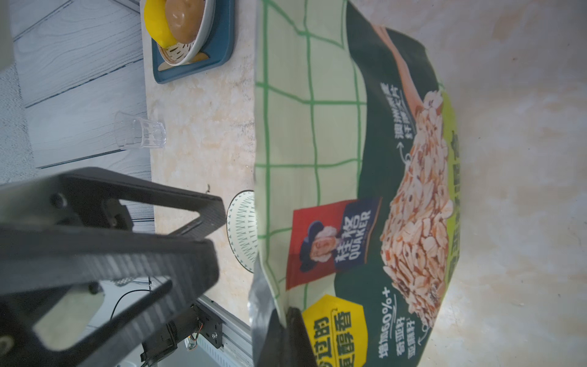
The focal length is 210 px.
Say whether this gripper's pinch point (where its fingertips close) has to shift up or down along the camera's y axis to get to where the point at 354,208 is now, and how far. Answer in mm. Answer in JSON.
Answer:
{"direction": "up", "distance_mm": 45}

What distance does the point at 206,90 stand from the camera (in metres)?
0.427

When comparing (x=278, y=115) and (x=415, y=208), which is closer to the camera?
(x=278, y=115)

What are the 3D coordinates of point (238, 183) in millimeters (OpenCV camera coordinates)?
(-101, -18, 403)

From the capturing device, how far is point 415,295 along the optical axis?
0.384 ft

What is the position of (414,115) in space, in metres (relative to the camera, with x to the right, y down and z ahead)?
(0.066, -0.039, 0.110)

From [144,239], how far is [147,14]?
491mm

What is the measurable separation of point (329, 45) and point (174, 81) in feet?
1.806

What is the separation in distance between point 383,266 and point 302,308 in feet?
0.156

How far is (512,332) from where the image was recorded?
18.6 cm

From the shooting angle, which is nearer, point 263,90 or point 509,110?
point 263,90

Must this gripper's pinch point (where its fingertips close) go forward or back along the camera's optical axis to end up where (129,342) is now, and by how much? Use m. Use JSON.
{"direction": "back", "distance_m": 0.024}

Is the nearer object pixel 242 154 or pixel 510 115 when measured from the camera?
pixel 510 115

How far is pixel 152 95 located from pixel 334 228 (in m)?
0.696

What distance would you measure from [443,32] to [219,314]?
0.568 meters

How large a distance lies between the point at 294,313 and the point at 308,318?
0.015 meters

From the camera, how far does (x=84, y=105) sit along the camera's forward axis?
0.571 m

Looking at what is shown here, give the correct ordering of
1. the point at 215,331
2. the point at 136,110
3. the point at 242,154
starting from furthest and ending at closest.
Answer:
1. the point at 136,110
2. the point at 215,331
3. the point at 242,154

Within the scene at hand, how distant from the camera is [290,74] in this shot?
6.6 cm

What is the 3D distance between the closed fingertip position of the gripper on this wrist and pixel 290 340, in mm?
25

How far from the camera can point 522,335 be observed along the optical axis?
18.3 centimetres

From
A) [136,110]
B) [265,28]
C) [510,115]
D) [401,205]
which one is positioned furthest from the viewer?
[136,110]

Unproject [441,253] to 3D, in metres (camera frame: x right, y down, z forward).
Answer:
(0.098, 0.036, 0.133)

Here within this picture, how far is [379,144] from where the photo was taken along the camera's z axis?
93mm

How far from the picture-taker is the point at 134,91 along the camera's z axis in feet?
2.017

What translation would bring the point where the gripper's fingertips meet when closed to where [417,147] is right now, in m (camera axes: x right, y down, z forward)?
(0.067, -0.074, 0.015)

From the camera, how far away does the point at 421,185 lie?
113 millimetres
